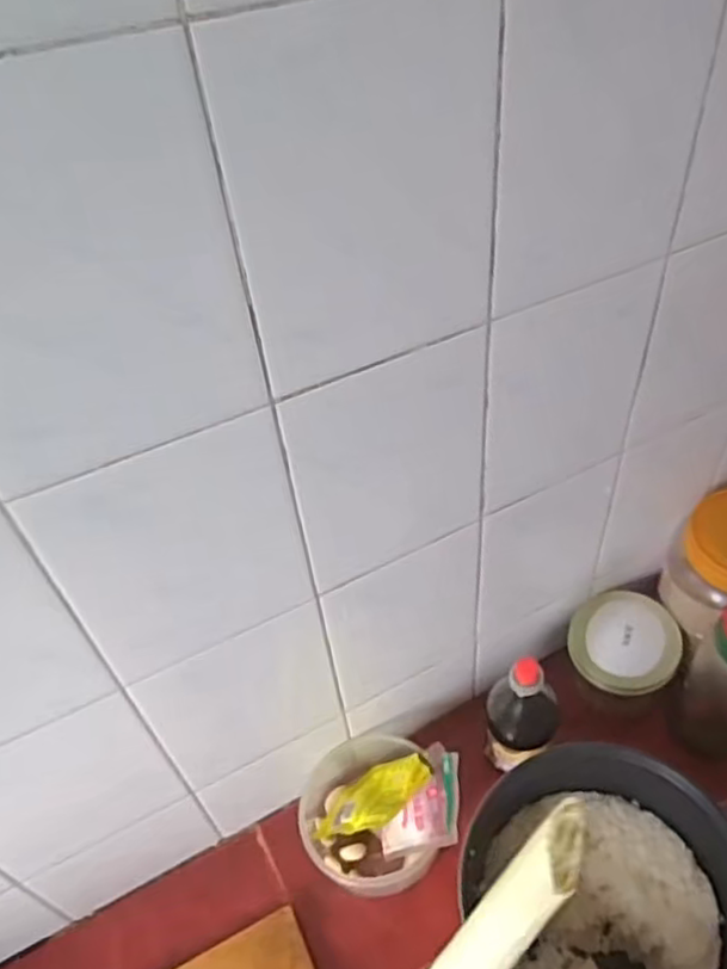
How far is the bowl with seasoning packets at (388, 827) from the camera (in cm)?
74.2
